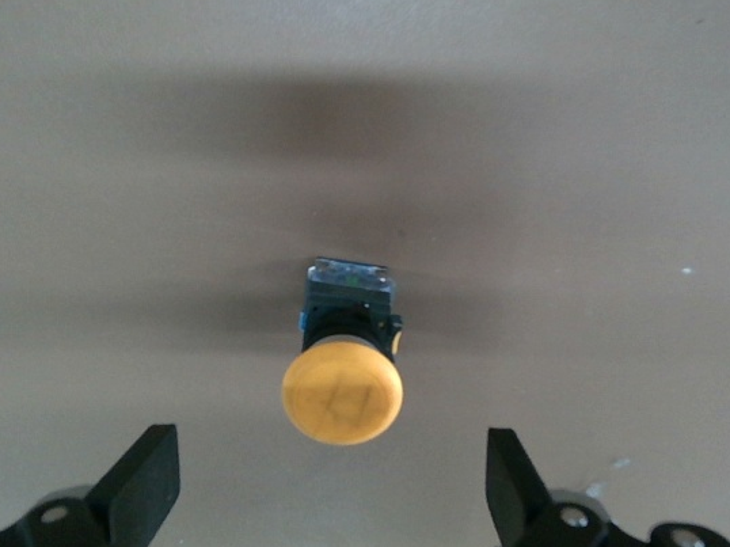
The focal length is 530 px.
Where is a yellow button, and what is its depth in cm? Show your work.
Location: (339, 387)
Endpoints: (282, 392), (402, 392)
Size in pixels = 402 − 282 = 120 px
Real size ≈ 3.8 cm
Depth = focal length × real size / size in pixels = 530 × 3.8 / 120 = 16.8 cm
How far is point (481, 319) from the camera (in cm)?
24.5
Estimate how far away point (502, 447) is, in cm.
13.4
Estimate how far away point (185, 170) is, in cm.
21.6
